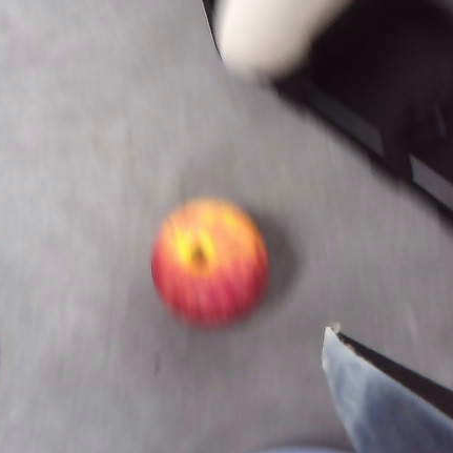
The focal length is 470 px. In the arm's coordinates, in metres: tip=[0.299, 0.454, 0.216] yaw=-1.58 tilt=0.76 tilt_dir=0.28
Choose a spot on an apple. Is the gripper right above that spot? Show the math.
Apple: at (211, 254)
Where the gripper would land: (239, 389)
Offset right in the image ≈ -0.006 m
Offset up in the image ≈ 0.070 m
Image right, in the arm's axes = (cos(yaw), sin(yaw)) = (cos(-1.58), sin(-1.58)) = (-0.009, -1.000)
Image up, in the arm's axes = (-sin(yaw), cos(yaw)) = (1.000, -0.009)
Move = offset right × image right + offset up × image up = -0.006 × (-0.009, -1.000) + 0.070 × (1.000, -0.009) = (0.070, 0.005) m
Target = tip + move = (0.299, 0.454) + (0.070, 0.005) = (0.369, 0.459) m
Length of the move = √(0.070² + 0.005²) = 0.070 m
Lined up (within 0.02 m)? 0.070 ≥ 0.02, so no
